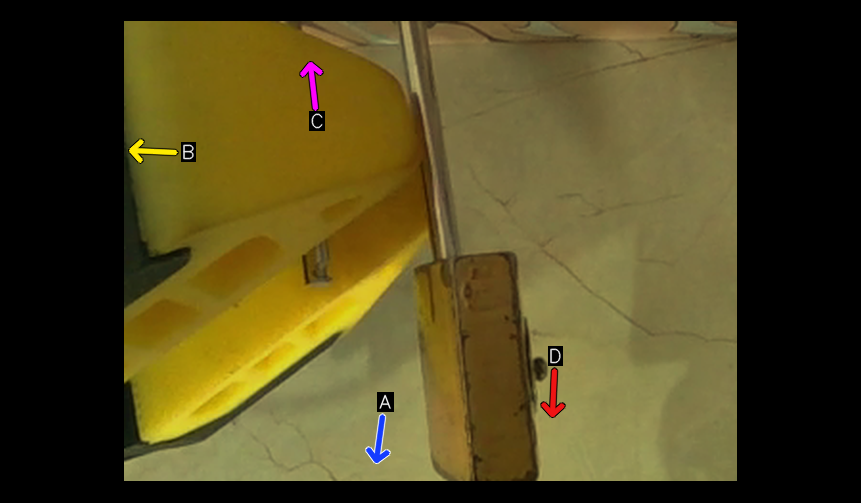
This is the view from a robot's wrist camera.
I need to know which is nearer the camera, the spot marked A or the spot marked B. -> The spot marked B.
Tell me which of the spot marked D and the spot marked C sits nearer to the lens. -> The spot marked C.
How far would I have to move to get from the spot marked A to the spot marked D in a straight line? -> 5.0 centimeters.
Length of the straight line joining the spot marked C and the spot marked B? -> 2.5 centimeters.
